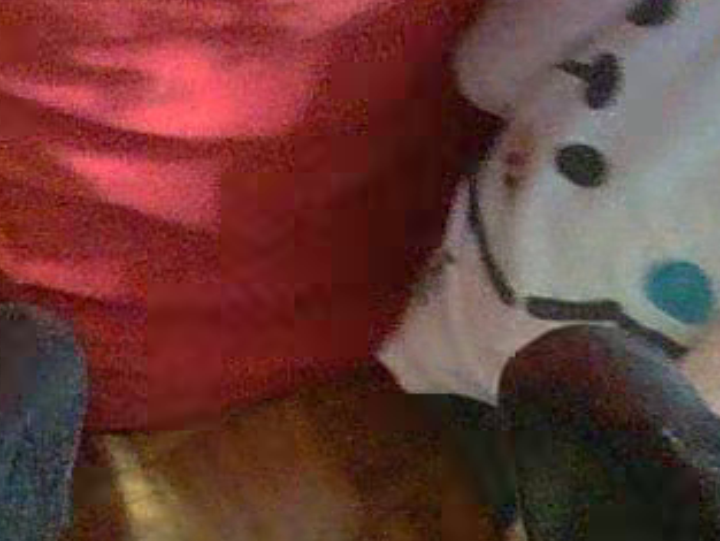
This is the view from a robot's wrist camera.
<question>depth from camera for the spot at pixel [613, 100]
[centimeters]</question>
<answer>37.1 cm.</answer>
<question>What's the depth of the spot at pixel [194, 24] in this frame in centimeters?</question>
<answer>26.4 cm.</answer>
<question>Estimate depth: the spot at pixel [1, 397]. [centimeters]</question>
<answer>7.7 cm.</answer>
